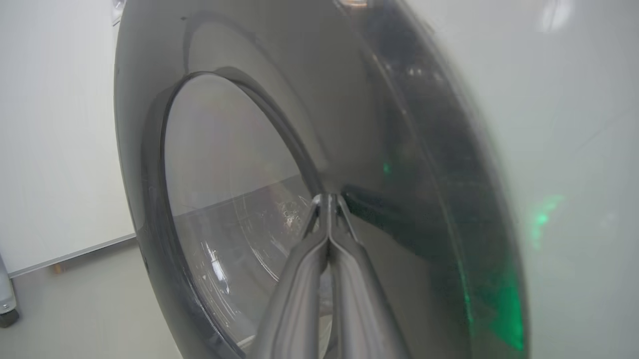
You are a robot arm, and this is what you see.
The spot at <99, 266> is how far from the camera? About 89.5 centimetres from the camera.
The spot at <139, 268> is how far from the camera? 90.2 centimetres.
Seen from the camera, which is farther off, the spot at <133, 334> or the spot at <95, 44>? It would be the spot at <95, 44>.
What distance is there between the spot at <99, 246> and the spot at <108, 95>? Looks like 52.3 centimetres.
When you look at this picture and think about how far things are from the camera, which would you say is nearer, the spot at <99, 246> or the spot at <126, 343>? The closer one is the spot at <126, 343>.
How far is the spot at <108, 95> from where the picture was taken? The depth is 78.5 centimetres.
